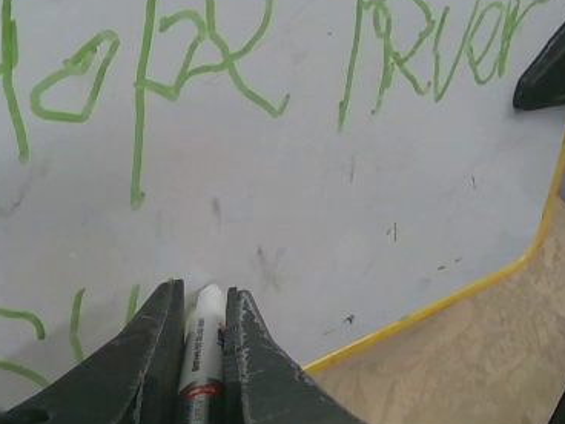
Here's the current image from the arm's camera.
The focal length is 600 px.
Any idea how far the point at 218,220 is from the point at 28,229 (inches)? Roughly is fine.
approx. 2 inches
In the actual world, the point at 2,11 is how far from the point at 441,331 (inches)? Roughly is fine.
approx. 17 inches
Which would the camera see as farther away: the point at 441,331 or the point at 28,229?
the point at 441,331
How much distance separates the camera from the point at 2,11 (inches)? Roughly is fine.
approx. 5 inches
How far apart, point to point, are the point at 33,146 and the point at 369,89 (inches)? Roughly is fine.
approx. 4 inches
